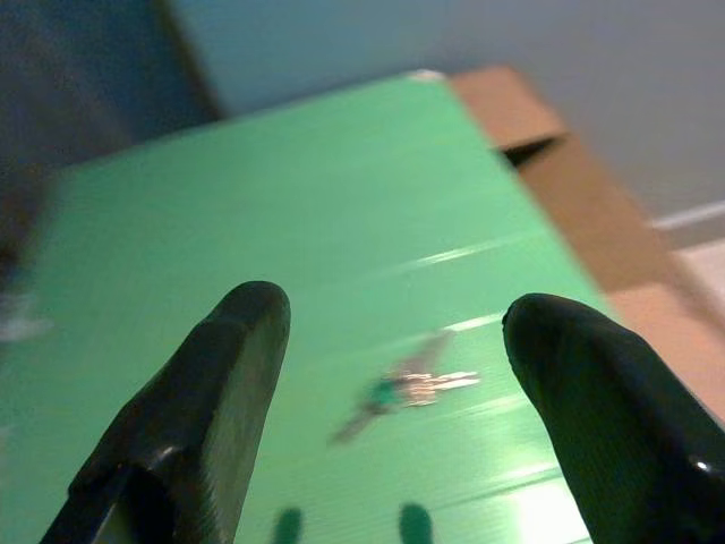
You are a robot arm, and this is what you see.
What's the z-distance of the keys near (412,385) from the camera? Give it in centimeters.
27.4 centimeters

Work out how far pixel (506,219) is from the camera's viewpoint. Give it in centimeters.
35.0 centimeters

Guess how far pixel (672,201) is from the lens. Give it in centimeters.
82.5 centimeters

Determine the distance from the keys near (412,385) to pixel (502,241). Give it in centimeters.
13.0 centimeters

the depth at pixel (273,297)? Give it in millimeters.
95 millimeters

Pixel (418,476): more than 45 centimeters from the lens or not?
No

